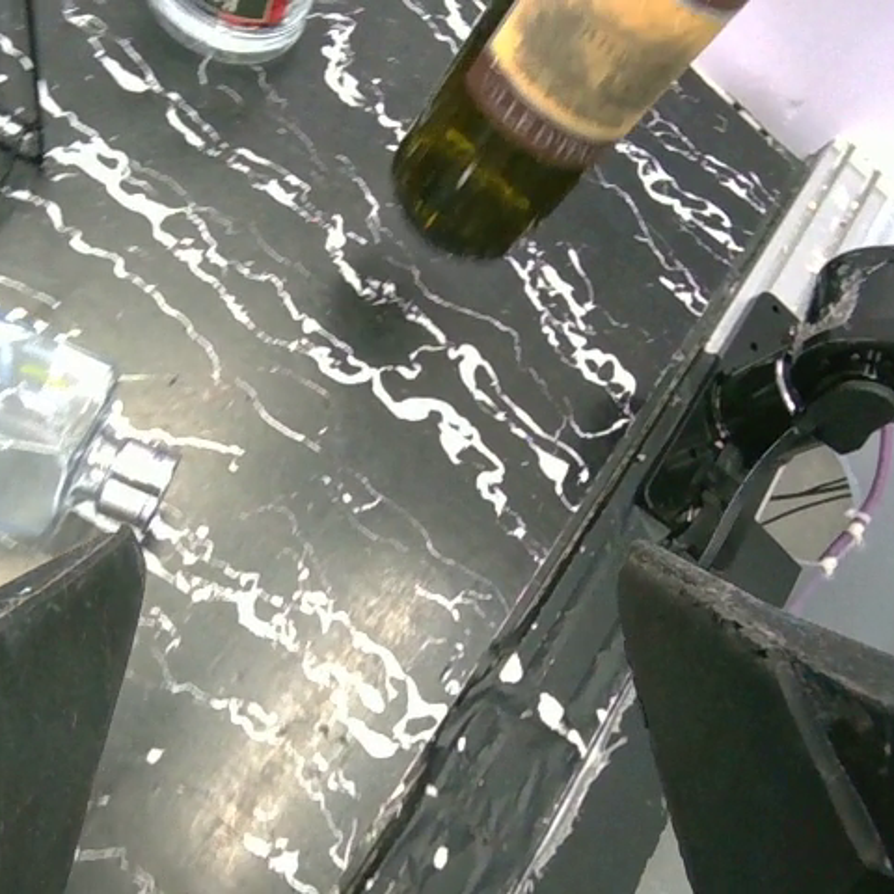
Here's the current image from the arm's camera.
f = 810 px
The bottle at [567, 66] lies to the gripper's right.
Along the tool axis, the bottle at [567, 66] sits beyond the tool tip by 8.1 inches.
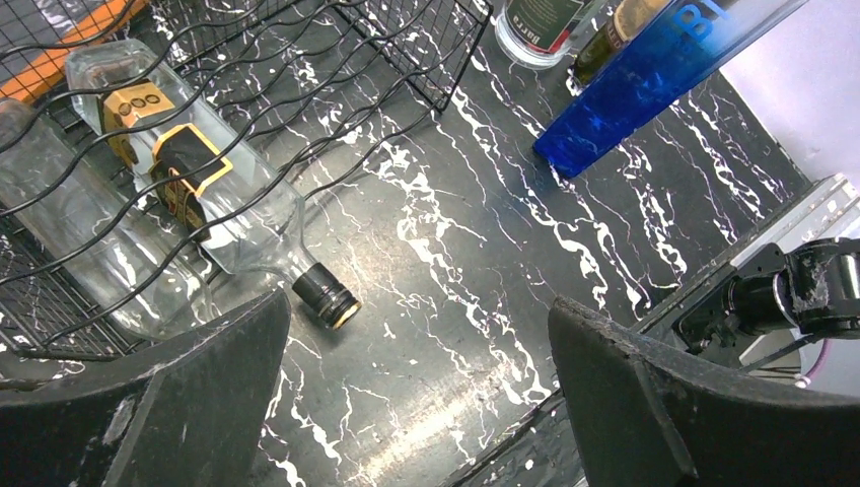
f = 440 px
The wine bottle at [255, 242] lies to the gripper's left.
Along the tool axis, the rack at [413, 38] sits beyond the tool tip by 16.4 inches.
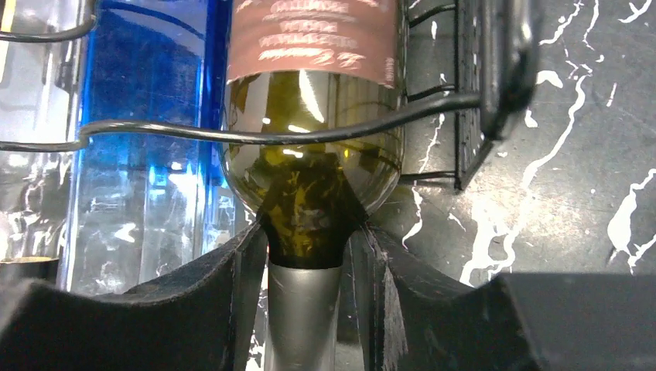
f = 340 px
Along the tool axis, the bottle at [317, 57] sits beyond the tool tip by 0.6 inches.
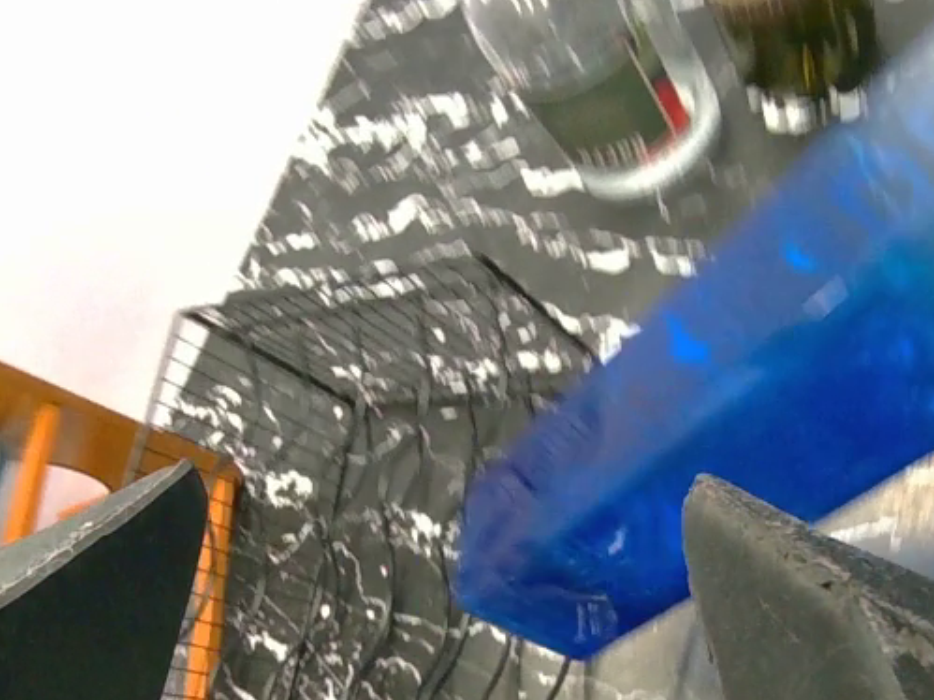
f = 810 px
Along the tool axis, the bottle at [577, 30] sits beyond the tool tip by 11.7 inches.
